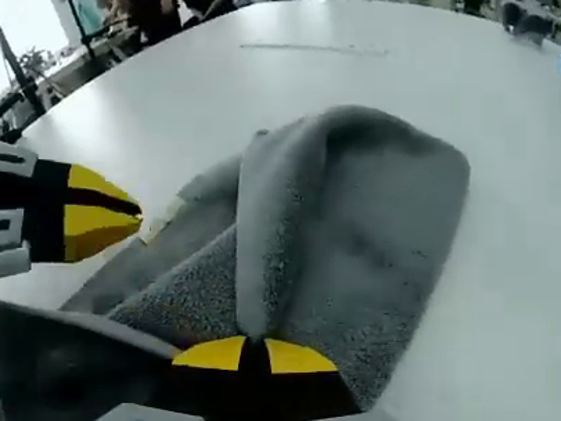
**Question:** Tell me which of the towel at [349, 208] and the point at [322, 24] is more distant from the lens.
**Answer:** The point at [322, 24] is further.

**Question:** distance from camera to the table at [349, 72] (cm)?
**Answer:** Roughly 34.4 centimeters.

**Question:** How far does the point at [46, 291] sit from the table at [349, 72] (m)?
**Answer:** I'd say 0.408 meters.

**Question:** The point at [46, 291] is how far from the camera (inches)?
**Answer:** Maybe 6.7 inches.

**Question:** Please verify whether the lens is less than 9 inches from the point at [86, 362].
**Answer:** Yes

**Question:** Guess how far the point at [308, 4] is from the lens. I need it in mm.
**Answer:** Looks like 846 millimeters.

